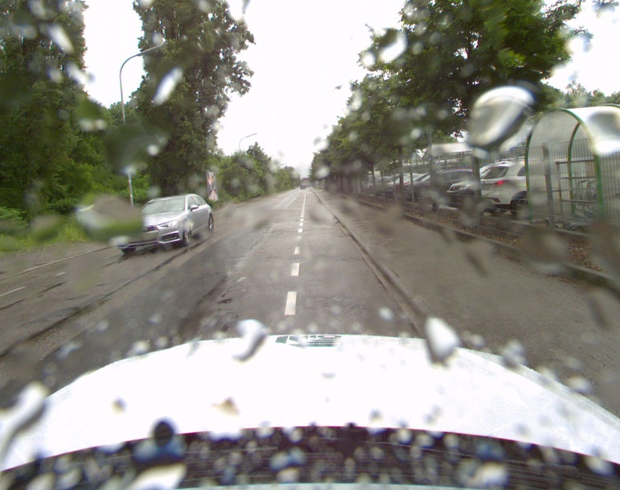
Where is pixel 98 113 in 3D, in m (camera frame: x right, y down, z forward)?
(-33.99, -20.87, 61.54)

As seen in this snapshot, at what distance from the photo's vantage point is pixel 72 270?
929 cm

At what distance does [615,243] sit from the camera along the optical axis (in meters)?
6.12

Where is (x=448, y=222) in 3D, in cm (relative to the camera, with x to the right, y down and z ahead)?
(345, -58, 1007)

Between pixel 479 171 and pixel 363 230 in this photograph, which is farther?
pixel 363 230

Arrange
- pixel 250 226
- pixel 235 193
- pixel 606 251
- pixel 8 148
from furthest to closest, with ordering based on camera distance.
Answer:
pixel 235 193 > pixel 8 148 > pixel 250 226 > pixel 606 251

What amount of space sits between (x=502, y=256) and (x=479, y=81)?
4.91 metres

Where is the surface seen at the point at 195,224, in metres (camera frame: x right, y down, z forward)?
(-3.42, -0.63, 11.92)

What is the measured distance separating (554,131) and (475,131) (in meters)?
1.61

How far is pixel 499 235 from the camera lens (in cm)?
761

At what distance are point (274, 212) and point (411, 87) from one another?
46.5ft

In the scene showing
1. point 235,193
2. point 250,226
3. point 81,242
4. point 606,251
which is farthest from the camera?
point 235,193

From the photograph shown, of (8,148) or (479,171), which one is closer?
(479,171)

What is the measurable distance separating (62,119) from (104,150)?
2106cm

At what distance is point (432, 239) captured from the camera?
351 inches

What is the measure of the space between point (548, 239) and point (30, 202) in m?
41.9

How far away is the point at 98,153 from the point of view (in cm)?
5581

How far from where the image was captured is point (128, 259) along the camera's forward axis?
1070cm

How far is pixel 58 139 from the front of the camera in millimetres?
35249

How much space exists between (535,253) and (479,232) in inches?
92.2

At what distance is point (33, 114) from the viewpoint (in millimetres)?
33586

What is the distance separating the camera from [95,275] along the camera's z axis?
26.4ft

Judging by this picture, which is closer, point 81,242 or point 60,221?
point 81,242
